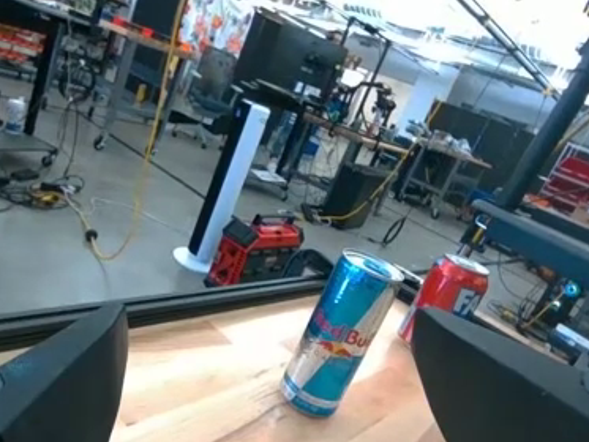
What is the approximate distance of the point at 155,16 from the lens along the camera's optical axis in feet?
12.534

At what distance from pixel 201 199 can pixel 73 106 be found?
1.180 metres

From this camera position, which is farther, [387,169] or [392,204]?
[392,204]

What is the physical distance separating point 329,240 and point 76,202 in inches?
74.23

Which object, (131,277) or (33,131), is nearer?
(131,277)

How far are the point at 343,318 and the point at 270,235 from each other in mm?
2043

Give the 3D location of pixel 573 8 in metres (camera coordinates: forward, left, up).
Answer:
(4.645, -2.301, 1.766)

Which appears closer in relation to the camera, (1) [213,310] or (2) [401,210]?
(1) [213,310]

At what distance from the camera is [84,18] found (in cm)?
304.7

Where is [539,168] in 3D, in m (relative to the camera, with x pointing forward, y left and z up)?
(1.184, -0.522, 0.113)

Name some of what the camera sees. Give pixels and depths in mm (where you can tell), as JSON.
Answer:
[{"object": "red can", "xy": [446, 288]}, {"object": "blue-and-silver can", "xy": [340, 337], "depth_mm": 395}]

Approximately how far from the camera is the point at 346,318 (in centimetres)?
39.3

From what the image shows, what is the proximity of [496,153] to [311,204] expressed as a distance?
1743 millimetres

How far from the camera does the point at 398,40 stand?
204.76 inches

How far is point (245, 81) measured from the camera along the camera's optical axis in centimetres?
371.0

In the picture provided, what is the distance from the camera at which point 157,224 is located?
2.976m

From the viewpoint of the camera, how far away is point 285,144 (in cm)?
465.7

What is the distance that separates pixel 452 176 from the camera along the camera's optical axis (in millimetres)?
4858
